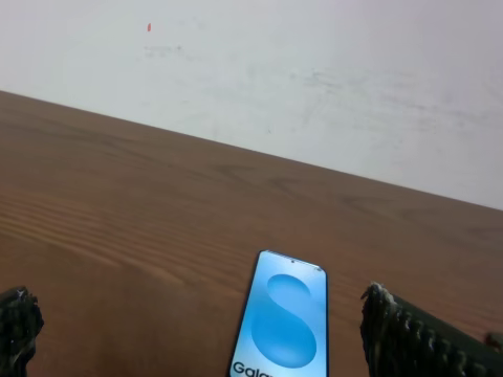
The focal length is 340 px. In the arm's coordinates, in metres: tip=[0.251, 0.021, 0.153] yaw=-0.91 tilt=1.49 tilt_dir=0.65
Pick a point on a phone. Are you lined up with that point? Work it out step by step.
Phone: at (281, 347)
Where the gripper would land, going straight down: below the picture
Gap right in the picture ≈ 0.092 m
Gap up in the picture ≈ 0.106 m
Picture right, in the arm's axes = (cos(yaw), sin(yaw)) = (cos(-0.91), sin(-0.91)) = (0.614, -0.790)
Picture up, in the arm's axes = (-sin(yaw), cos(yaw)) = (0.790, 0.614)
Move = gap right × picture right + gap up × picture up = 0.092 × (0.614, -0.790) + 0.106 × (0.790, 0.614) = (0.140, -0.008) m
Target = tip + move = (0.251, 0.021) + (0.140, -0.008) = (0.391, 0.013) m
Distance to move = √(0.140² + (-0.008)²) = 0.140 m
Lined up (within 0.02 m)? 0.140 ≥ 0.02, so no
